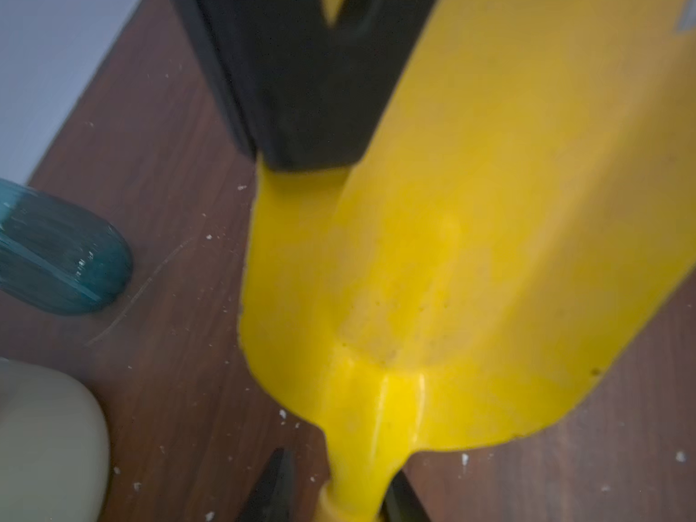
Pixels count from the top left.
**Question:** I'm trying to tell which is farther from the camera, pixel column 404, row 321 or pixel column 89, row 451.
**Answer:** Pixel column 89, row 451.

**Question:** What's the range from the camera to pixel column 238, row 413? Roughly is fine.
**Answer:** 22 centimeters.

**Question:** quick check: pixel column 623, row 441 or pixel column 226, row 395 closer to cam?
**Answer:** Pixel column 623, row 441.

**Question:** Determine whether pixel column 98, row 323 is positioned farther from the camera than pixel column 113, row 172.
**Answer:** No.

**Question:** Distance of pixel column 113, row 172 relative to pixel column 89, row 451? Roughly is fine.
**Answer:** 30 centimeters.

